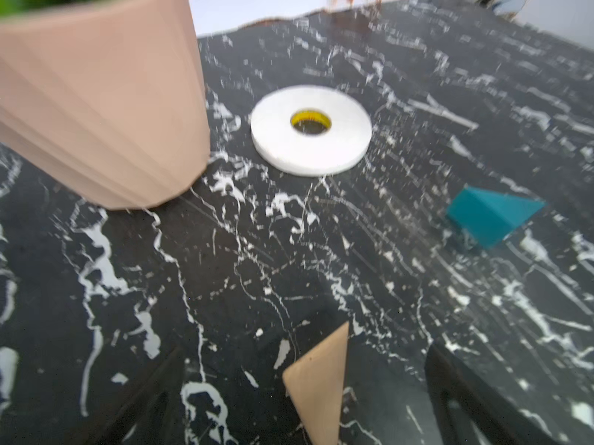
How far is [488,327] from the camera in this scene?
155mm

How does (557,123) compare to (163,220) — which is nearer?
(163,220)

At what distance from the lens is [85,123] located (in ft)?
0.413

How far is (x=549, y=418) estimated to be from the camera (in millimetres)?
131

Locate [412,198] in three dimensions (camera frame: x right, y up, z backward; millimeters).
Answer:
(99, 20, -209)

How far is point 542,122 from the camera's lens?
269mm

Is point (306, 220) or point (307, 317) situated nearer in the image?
point (307, 317)

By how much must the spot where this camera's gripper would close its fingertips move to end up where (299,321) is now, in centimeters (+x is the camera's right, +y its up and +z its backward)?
(-0.2, -0.9, -6.0)

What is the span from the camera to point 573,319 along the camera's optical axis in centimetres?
15.7

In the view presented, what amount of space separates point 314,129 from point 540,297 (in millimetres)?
219

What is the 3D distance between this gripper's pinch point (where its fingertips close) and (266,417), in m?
0.061

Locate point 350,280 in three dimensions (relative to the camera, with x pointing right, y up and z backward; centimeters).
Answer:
(3.7, -3.7, -17.0)

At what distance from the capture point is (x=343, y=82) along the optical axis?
305mm

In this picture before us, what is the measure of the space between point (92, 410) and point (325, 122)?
260mm

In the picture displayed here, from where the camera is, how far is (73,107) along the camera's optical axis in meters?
0.118

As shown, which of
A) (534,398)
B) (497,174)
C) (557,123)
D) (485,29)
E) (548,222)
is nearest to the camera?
(534,398)

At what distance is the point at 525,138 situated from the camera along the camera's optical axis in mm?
254

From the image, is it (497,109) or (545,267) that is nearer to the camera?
(545,267)

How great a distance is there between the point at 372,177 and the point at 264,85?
17.5cm

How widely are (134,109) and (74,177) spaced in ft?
0.196

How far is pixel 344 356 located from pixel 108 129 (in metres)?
0.162

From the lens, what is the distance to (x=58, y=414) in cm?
13.2

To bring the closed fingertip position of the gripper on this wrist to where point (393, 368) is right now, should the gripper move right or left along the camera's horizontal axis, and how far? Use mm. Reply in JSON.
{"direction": "right", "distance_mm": 52}

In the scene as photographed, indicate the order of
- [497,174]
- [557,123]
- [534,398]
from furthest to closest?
[557,123]
[497,174]
[534,398]

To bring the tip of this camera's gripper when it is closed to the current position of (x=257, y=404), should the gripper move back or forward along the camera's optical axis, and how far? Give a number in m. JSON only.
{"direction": "forward", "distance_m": 0.038}

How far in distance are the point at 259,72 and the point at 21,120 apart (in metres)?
0.248

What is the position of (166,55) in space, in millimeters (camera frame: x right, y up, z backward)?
(-69, 82, -132)
